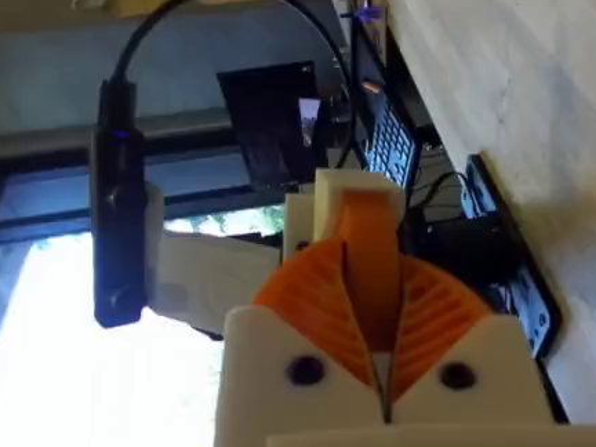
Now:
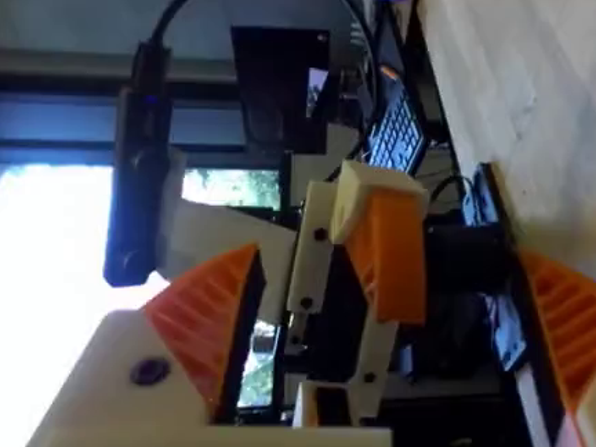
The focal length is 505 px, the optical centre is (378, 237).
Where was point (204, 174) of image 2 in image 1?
[220, 219]
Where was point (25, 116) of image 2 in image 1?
[38, 193]
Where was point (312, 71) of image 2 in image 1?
[302, 101]
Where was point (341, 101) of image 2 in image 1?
[334, 125]
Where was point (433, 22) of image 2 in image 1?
[404, 32]
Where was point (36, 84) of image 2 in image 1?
[44, 161]
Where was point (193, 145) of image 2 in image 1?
[202, 192]
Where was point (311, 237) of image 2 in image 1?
[293, 249]
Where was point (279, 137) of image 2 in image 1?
[281, 170]
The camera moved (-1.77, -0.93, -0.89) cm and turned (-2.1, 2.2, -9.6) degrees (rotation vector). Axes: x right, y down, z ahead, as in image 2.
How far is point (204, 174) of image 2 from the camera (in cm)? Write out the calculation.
In image 1: (220, 219)
Lens distortion: small
Without the rotation = (220, 219) rotated by (2.1, -2.2, 9.6) degrees = (205, 172)
Parallax in y = 172 - 174 = -2 px, too small to triangulate
Estimated depth ≈ 335.5 cm
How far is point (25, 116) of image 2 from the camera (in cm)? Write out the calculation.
In image 1: (38, 193)
Lens distortion: small
Without the rotation = (38, 193) rotated by (2.1, -2.2, 9.6) degrees = (21, 113)
Parallax in x = 21 - 25 = -4 px, too small to triangulate
Estimated depth ≈ 316.4 cm
